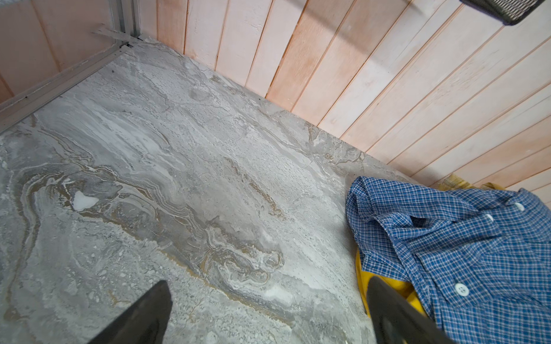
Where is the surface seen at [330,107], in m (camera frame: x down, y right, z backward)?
(-0.132, 0.119, -0.440)

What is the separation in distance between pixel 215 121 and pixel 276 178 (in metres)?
0.133

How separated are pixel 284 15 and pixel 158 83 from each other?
237 mm

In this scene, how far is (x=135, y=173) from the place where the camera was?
0.229 metres

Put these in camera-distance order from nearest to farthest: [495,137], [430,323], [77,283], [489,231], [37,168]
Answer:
[430,323] < [77,283] < [37,168] < [489,231] < [495,137]

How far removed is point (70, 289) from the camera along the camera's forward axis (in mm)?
159

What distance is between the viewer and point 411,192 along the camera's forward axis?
1.048 ft

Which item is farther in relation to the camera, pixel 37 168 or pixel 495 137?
pixel 495 137

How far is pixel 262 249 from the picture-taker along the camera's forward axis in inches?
9.72

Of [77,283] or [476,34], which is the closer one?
[77,283]

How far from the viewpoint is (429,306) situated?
228 mm

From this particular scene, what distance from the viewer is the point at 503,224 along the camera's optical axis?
283 mm

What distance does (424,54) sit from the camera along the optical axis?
1.161 feet

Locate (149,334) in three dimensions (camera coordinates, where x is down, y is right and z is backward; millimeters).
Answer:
(61, -50, -76)

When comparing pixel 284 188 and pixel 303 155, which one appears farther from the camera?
pixel 303 155

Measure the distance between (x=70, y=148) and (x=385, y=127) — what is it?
53.5 centimetres

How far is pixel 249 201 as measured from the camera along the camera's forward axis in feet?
0.900

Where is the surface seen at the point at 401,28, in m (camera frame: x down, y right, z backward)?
(-0.219, 0.204, -0.335)

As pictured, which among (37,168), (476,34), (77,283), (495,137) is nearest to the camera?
(77,283)

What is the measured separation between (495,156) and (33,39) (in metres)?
0.849

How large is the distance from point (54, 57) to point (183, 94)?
183 mm

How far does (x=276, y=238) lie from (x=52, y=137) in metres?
0.281
